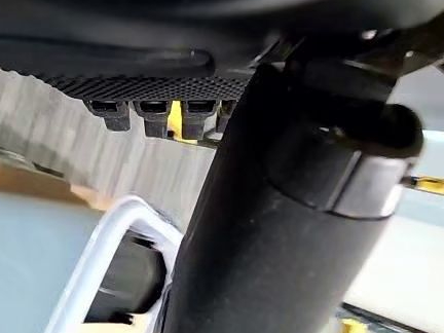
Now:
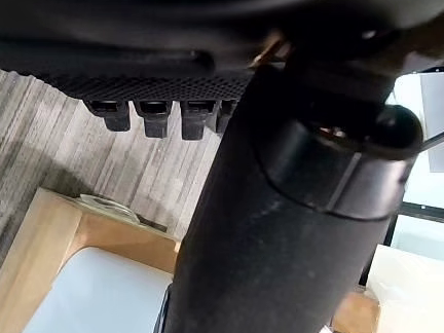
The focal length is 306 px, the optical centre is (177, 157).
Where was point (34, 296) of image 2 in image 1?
out of view
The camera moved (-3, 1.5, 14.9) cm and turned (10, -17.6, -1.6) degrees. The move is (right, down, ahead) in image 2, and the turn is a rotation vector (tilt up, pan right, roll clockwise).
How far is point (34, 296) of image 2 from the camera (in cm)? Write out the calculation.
In image 1: out of view, so can't triangulate
Depth ≈ 45.0 cm
